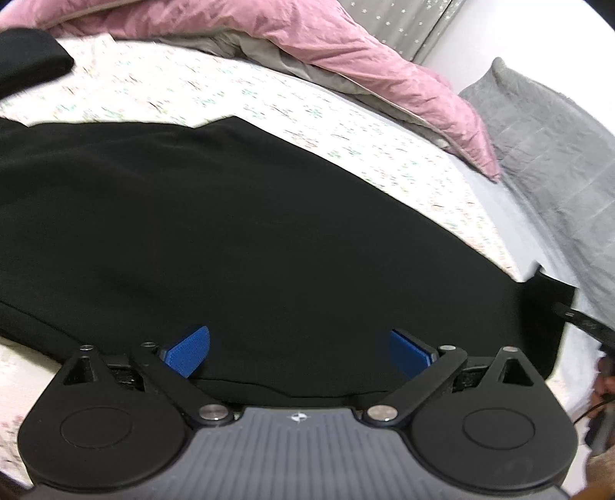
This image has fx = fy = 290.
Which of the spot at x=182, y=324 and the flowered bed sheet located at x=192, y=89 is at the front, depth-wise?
That's the spot at x=182, y=324.

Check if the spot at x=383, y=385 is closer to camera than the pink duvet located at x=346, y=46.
yes

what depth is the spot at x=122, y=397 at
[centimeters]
Estimated at 5.5 cm.

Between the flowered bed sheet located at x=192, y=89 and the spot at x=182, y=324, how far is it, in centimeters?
Looks like 36.9 cm.

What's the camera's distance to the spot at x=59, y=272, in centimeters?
About 13.0 cm from the camera.

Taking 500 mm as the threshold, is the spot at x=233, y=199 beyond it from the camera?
no

